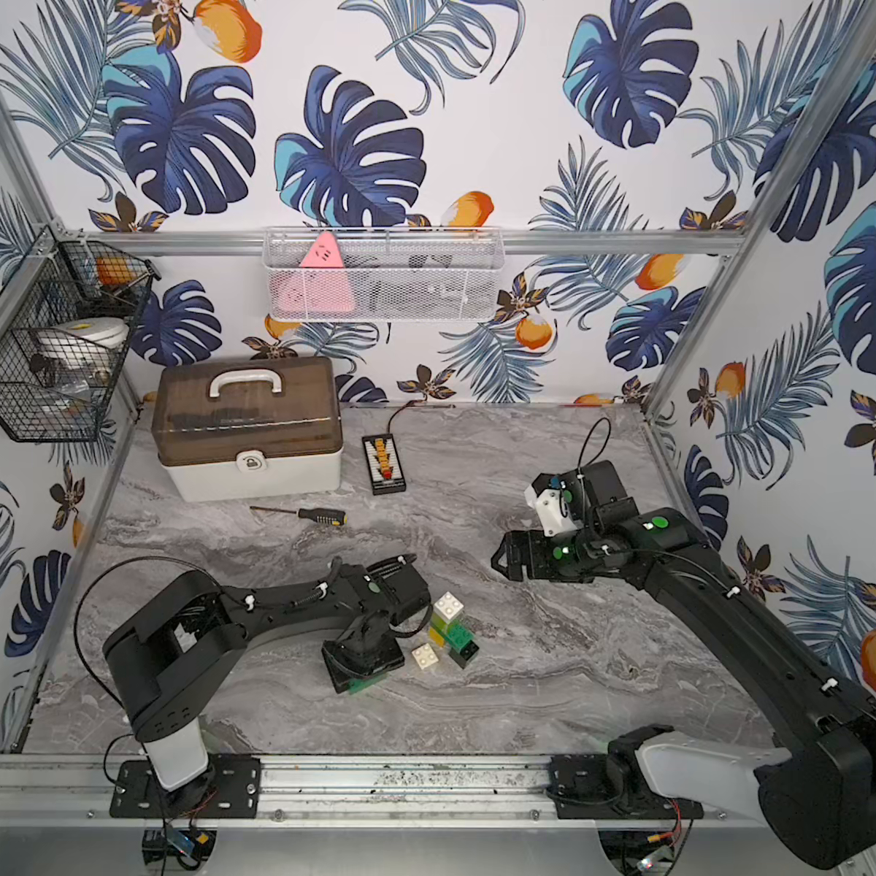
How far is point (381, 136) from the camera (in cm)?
82.8
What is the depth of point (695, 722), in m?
0.817
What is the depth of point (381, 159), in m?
0.856
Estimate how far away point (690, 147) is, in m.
0.841
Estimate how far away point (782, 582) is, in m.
0.880
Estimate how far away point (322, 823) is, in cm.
73.5
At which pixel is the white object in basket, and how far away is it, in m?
(93, 340), 0.815 m
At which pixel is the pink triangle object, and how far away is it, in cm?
(320, 281), 94.9 cm
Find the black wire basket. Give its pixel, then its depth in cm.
(48, 361), 96.6 cm
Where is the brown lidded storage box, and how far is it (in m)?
(223, 429), 0.902 m
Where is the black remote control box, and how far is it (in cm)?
(385, 475), 109.2 cm
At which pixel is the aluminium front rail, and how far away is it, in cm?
(298, 792), 77.1 cm
